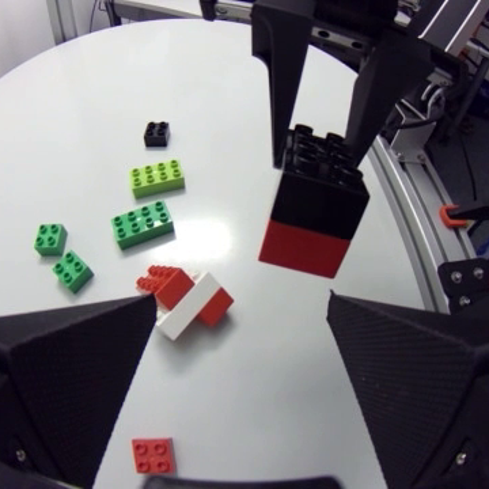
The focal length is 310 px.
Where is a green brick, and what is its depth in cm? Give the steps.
Location: (140, 224)
Edges: (114, 234), (169, 214)
Apparent size = sqrt((169 - 114)^2 + (234 - 214)^2) = 59 px
True size: about 6.3 cm
Depth = focal length * true size / apparent size = 310 * 6.3 / 59 = 33.1 cm
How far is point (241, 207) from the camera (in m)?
0.358
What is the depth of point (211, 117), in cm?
45.4
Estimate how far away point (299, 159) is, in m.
0.102
